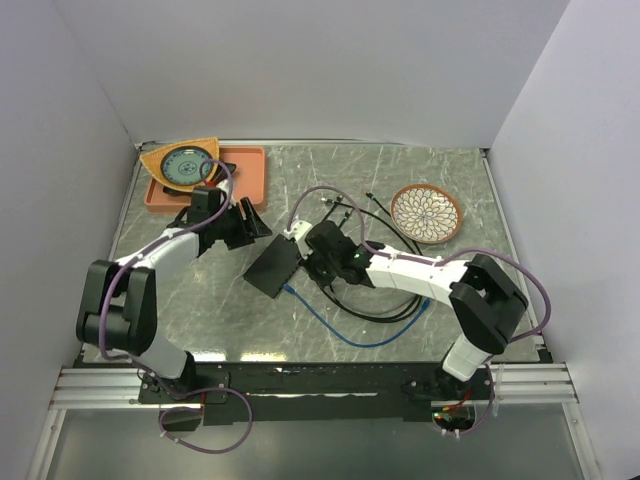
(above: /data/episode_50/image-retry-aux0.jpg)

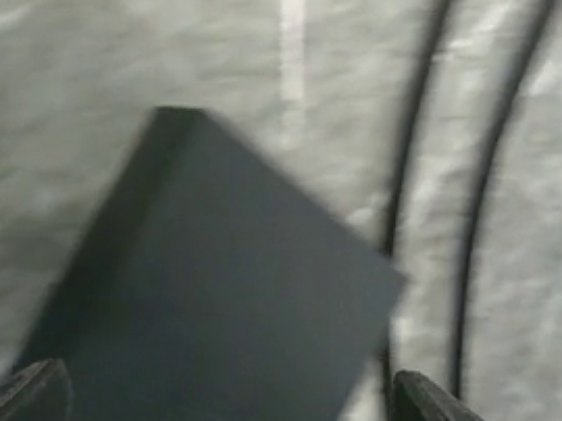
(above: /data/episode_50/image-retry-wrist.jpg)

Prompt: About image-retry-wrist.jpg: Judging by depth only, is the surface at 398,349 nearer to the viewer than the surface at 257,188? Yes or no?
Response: No.

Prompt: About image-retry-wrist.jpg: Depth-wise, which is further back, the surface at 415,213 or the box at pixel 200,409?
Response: Ranking the surface at 415,213 and the box at pixel 200,409 by depth, the farther comes out as the surface at 415,213.

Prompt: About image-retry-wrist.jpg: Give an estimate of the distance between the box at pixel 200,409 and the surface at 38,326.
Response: From the box at pixel 200,409 to the surface at 38,326 it is 4.9 cm.

